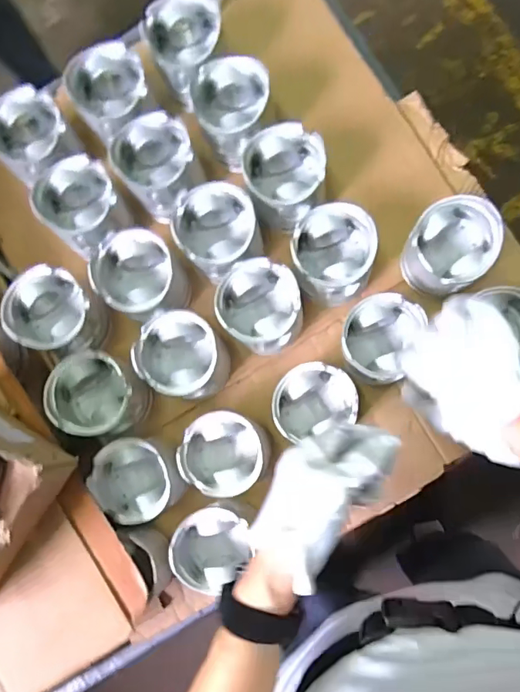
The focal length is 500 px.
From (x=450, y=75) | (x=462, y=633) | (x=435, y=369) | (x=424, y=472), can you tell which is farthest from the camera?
(x=450, y=75)

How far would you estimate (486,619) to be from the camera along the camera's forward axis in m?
0.36

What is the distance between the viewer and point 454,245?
1.942 ft

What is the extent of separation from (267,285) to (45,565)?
393 millimetres

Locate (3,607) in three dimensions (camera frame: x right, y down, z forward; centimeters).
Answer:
(-26.9, 27.7, 51.0)

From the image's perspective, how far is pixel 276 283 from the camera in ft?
1.99

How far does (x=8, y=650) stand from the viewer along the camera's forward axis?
0.51 meters

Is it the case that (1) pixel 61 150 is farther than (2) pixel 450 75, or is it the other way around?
(2) pixel 450 75

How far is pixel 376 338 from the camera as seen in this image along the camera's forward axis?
59.0 centimetres

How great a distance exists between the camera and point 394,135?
0.67 metres

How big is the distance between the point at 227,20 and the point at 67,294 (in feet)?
1.36

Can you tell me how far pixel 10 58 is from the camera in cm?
118.3

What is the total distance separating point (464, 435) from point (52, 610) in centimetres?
45.4

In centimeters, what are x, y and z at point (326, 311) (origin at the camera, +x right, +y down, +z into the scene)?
(8.7, -4.0, 64.0)

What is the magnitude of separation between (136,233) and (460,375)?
38.9 centimetres

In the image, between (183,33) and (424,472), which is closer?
(424,472)

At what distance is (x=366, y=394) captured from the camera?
0.60 m

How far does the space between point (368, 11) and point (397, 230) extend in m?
1.22

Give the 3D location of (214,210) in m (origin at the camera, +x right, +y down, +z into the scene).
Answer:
(-0.050, -0.151, 0.606)

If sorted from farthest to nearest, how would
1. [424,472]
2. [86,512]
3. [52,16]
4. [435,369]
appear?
1. [52,16]
2. [424,472]
3. [86,512]
4. [435,369]

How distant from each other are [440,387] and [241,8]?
1.932 feet

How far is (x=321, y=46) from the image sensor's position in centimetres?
70.7
